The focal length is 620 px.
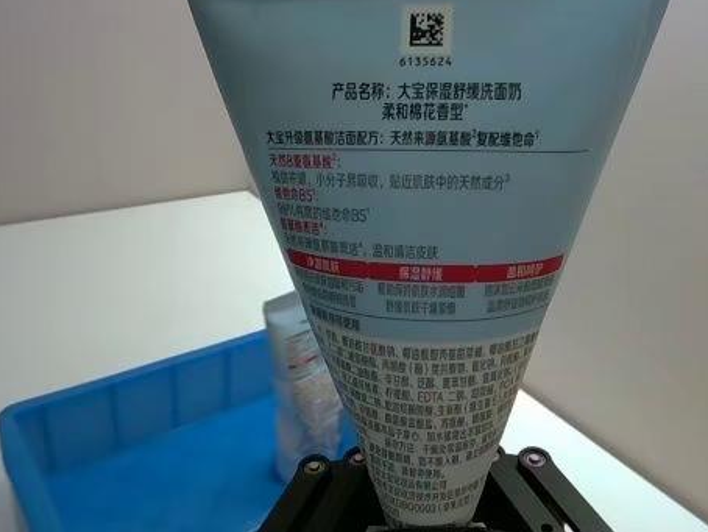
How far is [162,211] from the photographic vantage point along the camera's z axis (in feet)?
2.861

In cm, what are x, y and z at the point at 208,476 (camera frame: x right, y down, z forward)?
(-11.1, 16.1, 46.6)

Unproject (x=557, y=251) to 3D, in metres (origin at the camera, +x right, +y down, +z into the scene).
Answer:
(0.033, -0.002, 0.097)

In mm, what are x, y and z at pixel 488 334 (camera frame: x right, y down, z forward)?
(23, 11, 101)

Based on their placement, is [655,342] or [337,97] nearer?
[337,97]

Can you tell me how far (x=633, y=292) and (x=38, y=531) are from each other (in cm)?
45.6

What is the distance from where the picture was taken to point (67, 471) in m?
0.458

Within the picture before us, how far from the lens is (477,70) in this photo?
8.2cm

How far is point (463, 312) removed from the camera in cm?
9.8

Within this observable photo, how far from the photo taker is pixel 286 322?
37.6 cm

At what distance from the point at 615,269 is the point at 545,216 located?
457 millimetres

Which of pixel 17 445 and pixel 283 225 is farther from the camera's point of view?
pixel 17 445

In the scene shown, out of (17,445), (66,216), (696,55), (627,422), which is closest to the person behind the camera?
(17,445)

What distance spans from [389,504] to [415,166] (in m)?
0.078

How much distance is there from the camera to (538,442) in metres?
0.536

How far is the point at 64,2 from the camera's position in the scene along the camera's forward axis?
2.439 ft

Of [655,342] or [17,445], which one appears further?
[655,342]

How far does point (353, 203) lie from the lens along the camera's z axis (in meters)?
0.092

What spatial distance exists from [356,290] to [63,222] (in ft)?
2.659

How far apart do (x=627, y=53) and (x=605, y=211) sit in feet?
1.484

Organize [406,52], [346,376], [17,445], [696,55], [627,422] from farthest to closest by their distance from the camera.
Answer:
1. [627,422]
2. [696,55]
3. [17,445]
4. [346,376]
5. [406,52]

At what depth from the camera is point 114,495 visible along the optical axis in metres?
0.446

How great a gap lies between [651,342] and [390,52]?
19.20 inches
